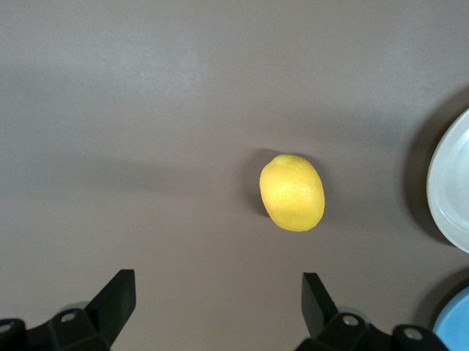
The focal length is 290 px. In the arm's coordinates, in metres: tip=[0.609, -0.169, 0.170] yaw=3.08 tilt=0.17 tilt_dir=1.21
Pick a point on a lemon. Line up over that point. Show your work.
Lemon: pixel (290, 184)
Where the gripper would land: (235, 194)
Offset right in the picture ~ 0.055 m
Offset up in the picture ~ 0.027 m
Picture right, in the arm's axes = (cos(yaw), sin(yaw)) = (cos(3.08), sin(3.08)) = (-0.998, 0.062)
Picture up, in the arm's axes = (-sin(yaw), cos(yaw)) = (-0.062, -0.998)
Move = offset right * picture right + offset up * picture up = 0.055 * (-0.998, 0.062) + 0.027 * (-0.062, -0.998) = (-0.057, -0.024) m
Target = tip + move = (0.609, -0.169) + (-0.057, -0.024) = (0.552, -0.193) m
Length of the move = sqrt((-0.057)**2 + (-0.024)**2) = 0.062 m
Lined up to begin with (within 0.02 m)? 0.062 >= 0.02, so no
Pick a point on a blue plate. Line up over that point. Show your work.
Blue plate: pixel (451, 325)
Where the gripper would land: (235, 194)
Offset right in the picture ~ 0.267 m
Offset up in the picture ~ -0.171 m
Picture right, in the arm's axes = (cos(yaw), sin(yaw)) = (cos(3.08), sin(3.08)) = (-0.998, 0.062)
Picture up, in the arm's axes = (-sin(yaw), cos(yaw)) = (-0.062, -0.998)
Move = offset right * picture right + offset up * picture up = 0.267 * (-0.998, 0.062) + (-0.171) * (-0.062, -0.998) = (-0.256, 0.187) m
Target = tip + move = (0.609, -0.169) + (-0.256, 0.187) = (0.353, 0.018) m
Length of the move = sqrt((-0.256)**2 + 0.187**2) = 0.317 m
Lined up to begin with (within 0.02 m)? 0.317 >= 0.02, so no
